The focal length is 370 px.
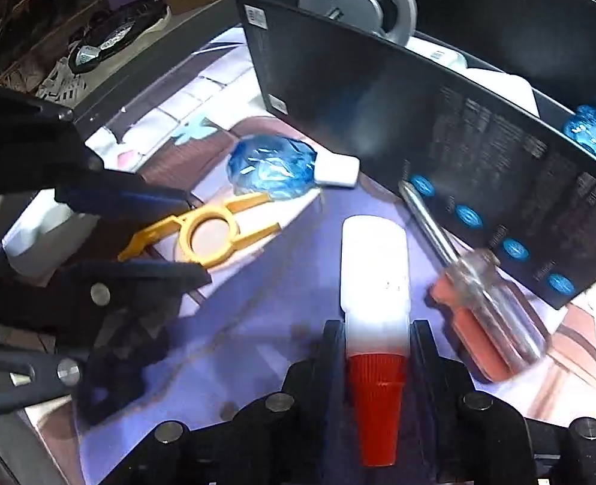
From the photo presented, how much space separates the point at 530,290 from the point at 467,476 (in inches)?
3.57

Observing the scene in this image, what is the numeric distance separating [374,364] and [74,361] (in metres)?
0.090

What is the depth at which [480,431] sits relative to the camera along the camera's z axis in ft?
0.203

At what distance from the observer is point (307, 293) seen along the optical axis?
14.1cm

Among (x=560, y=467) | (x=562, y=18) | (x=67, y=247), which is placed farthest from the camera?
(x=67, y=247)

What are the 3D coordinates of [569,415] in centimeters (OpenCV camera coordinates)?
(9.6, 6.6, 9.7)

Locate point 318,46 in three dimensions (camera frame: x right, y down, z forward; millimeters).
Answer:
(4, -69, 118)

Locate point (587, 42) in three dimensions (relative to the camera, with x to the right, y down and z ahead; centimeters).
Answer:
(13.6, -10.2, 11.9)

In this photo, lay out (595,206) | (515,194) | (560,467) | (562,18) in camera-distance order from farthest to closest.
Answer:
(562,18)
(515,194)
(595,206)
(560,467)

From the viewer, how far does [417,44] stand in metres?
0.169

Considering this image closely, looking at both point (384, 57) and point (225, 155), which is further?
point (225, 155)

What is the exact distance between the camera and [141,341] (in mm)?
145

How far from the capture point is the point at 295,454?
2.68 inches

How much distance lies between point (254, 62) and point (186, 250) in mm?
91

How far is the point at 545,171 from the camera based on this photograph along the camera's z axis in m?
0.080

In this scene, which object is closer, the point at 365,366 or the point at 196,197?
the point at 365,366

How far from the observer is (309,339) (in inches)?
5.22

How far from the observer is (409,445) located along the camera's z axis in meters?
0.108

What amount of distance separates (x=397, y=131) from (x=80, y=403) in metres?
0.178

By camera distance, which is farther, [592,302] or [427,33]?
[427,33]

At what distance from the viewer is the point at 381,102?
0.115 metres

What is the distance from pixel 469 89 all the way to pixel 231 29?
0.229 m
